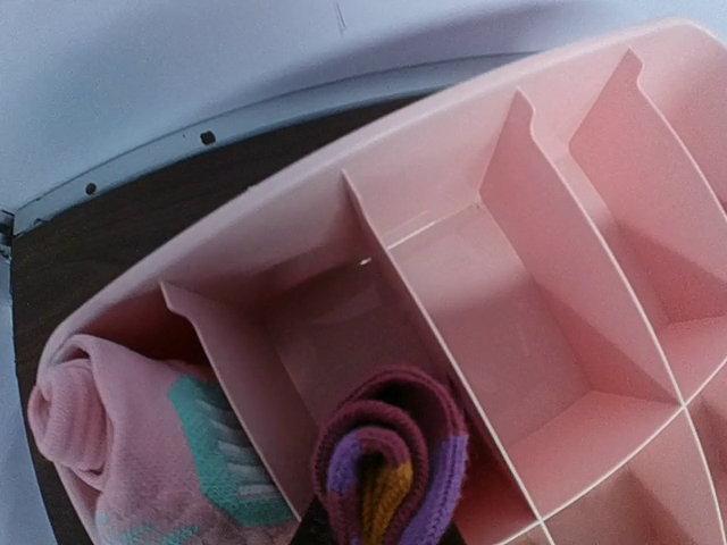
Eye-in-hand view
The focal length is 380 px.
Horizontal move in the image needed to bring the pink tray seen at (514, 237) to the pink sock seen at (148, 430): left.
toward the pink tray seen at (514, 237), the camera-relative depth direction for the pink sock seen at (148, 430): farther
Looking at the image, the pink sock seen at (148, 430) is positioned relative to the pink tray seen at (514, 237) in this vertical direction: down.
